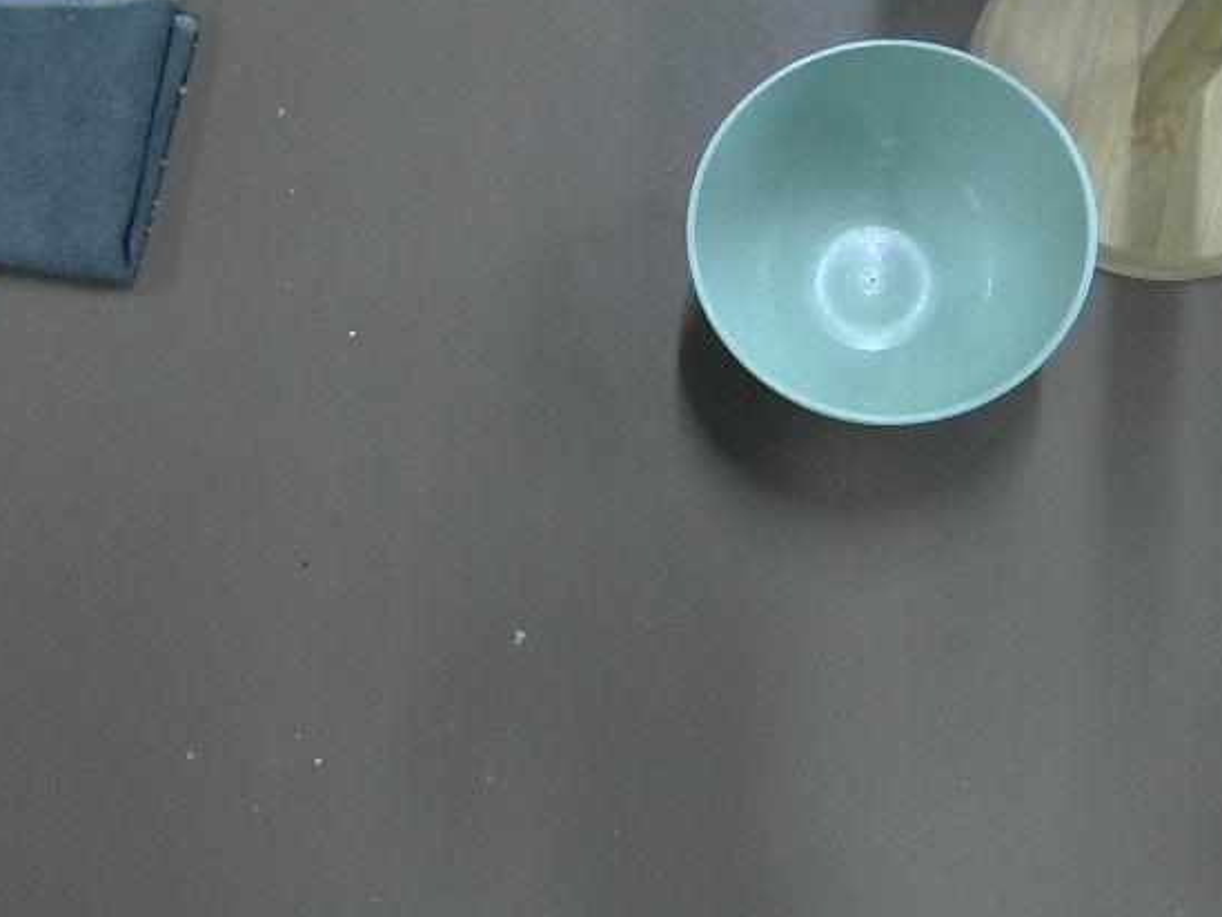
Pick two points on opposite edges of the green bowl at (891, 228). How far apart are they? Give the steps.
Physical span ≈ 13.4 cm
Edge pixels: (686, 233), (1096, 233)
Span in the image = 1096 - 686 = 410 px
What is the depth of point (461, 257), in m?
0.412
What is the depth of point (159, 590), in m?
0.401
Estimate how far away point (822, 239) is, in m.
0.390
